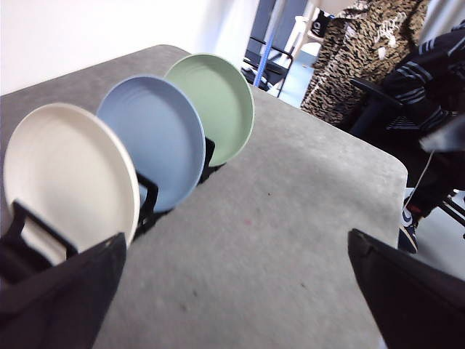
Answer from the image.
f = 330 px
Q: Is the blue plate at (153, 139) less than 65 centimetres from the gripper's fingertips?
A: Yes.
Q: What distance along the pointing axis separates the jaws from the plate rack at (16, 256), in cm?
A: About 23.6 centimetres.
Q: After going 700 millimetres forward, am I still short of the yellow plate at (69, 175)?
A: No.
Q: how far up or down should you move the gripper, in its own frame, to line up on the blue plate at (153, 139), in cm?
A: Down 5.5 centimetres.
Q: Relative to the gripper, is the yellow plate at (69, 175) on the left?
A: Yes.
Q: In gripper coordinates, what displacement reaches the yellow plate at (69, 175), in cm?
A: Left 21.5 centimetres / down 7.7 centimetres / forward 29.0 centimetres.
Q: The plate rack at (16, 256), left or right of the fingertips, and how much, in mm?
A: Left 269 millimetres.
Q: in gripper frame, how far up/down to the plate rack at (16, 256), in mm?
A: Down 162 millimetres.
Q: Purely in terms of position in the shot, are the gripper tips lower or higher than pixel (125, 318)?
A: Higher.
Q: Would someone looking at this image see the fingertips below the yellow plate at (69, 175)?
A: Yes.
